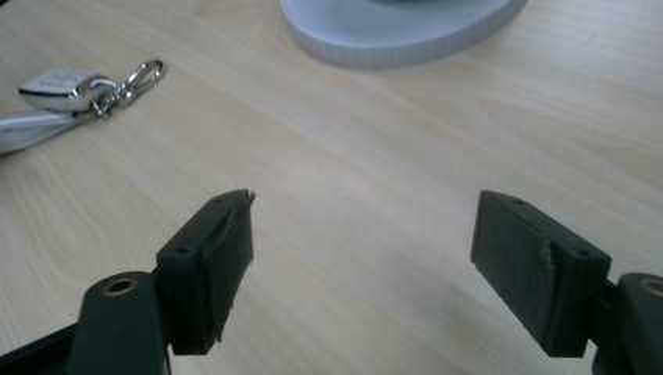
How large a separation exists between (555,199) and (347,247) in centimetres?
9.2

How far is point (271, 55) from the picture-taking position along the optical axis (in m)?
0.235

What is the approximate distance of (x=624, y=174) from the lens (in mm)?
143

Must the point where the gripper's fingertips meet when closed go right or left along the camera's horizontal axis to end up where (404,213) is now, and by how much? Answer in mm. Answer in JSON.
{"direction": "right", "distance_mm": 25}

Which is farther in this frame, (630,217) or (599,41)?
(599,41)

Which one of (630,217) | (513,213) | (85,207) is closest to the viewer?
(513,213)

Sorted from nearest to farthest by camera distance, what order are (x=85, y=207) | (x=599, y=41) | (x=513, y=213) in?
(x=513, y=213)
(x=599, y=41)
(x=85, y=207)

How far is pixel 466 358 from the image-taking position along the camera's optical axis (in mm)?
126

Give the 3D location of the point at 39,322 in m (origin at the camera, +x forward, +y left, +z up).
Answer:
(0.178, 0.153, -0.071)

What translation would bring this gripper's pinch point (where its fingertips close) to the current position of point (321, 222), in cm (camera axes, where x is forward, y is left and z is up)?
(5.4, 1.4, -1.1)

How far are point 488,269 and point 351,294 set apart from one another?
0.232 ft

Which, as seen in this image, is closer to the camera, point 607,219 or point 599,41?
point 607,219

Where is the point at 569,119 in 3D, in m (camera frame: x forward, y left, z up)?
(0.160, -0.113, 0.032)

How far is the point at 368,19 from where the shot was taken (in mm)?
208

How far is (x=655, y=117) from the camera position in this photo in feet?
0.494

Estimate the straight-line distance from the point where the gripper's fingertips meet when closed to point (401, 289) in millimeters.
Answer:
52

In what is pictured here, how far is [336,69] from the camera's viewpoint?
0.699ft

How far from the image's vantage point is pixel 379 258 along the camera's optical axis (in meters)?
0.152

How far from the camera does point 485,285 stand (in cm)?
13.6

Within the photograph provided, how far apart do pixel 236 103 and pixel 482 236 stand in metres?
0.177

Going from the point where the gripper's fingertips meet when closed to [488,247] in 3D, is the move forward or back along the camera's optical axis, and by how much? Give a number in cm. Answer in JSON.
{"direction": "back", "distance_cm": 2.3}

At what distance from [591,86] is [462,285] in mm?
119

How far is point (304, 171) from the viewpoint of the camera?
18.3 centimetres

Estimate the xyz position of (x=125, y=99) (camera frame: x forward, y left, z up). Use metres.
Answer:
(0.245, 0.149, 0.064)

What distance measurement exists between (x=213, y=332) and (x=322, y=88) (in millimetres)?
166

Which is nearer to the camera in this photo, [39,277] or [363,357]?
[363,357]

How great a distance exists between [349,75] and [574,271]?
171mm
